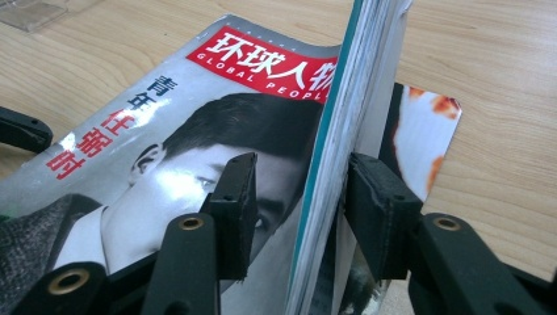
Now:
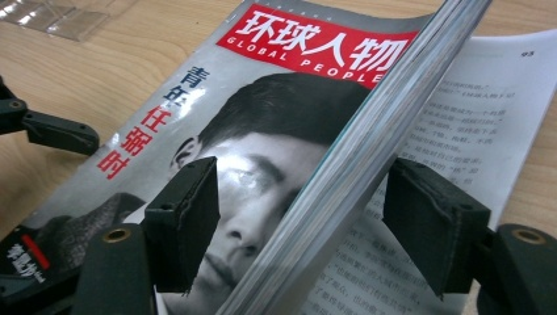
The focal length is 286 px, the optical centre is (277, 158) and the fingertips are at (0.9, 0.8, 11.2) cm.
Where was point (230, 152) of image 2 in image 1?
[194, 161]
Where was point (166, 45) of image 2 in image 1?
[131, 50]
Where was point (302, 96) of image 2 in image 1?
[266, 115]
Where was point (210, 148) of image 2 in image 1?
[175, 156]
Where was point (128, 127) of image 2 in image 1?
[85, 128]
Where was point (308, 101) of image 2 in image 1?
[270, 120]
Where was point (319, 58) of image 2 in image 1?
[283, 82]
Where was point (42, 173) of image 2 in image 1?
out of view
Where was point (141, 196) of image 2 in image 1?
[96, 198]
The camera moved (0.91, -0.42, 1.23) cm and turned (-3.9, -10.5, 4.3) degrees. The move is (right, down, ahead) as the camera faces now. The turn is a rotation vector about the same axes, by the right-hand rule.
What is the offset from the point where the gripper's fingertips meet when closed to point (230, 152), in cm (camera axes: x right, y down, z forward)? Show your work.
In image 1: (194, 161)
Lens distortion: small
Without the rotation = (194, 161) rotated by (3.9, 10.5, -4.3) degrees = (248, 146)
Shift in x = 248 - 230 = 18 px
Pixels from centre = 248 - 277 = -29 px
Depth = (focal length * move right - pixels from centre * move ahead) / shift = (286 * 0.91 - (-29) * 1.23) / 18 = (260.26 - (-35.67)) / 18 = 295.93 / 18 = 16.4 cm
Right of the camera = (x - centre x) * depth / focal length = (230 - 277) * 16.4 / 286 = -2.7 cm
Down from the camera = (y - centre y) * depth / focal length = (152 - 158) * 16.4 / 286 = -0.3 cm
Offset = (right, down, depth) - fingertips = (-2.7, -0.3, 16.4) - (0.9, 0.8, 11.2) = (-3.6, -1.1, 5.2) cm
Would closing now pinch that exact spot? no
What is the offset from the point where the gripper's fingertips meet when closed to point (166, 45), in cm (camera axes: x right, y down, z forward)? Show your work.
In image 1: (131, 50)
Lens distortion: small
Without the rotation = (131, 50) rotated by (3.9, 10.5, -4.3) degrees = (181, 45)
Shift in x = 181 - 166 = 15 px
Pixels from centre = 181 - 277 = -96 px
Depth = (focal length * move right - pixels from centre * move ahead) / shift = (286 * 0.91 - (-96) * 1.23) / 15 = (260.26 - (-118.08)) / 15 = 378.34 / 15 = 25.2 cm
Right of the camera = (x - centre x) * depth / focal length = (166 - 277) * 25.2 / 286 = -9.8 cm
Down from the camera = (y - centre y) * depth / focal length = (45 - 158) * 25.2 / 286 = -10.0 cm
Offset = (right, down, depth) - fingertips = (-9.8, -10.0, 25.2) - (0.9, 0.8, 11.2) = (-10.7, -10.8, 14.0) cm
Would closing now pinch that exact spot? no
